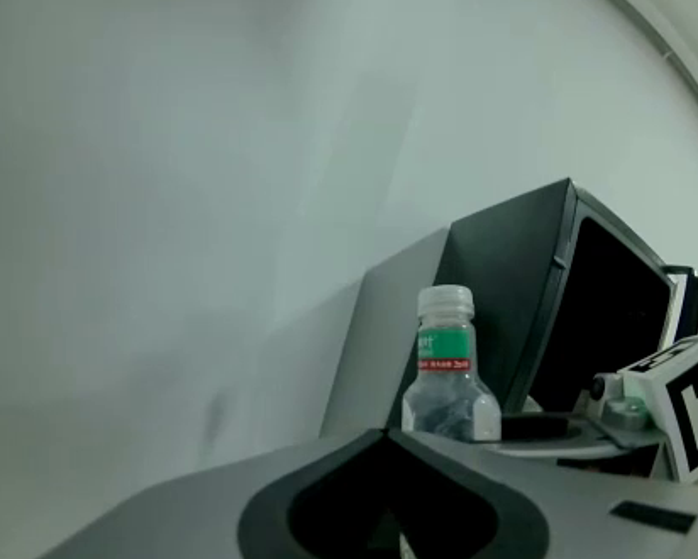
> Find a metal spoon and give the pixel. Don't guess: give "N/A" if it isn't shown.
N/A
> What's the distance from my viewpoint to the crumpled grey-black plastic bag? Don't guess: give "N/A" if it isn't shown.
N/A
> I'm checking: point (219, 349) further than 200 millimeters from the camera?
yes
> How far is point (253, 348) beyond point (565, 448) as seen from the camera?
Something like 420 millimeters.
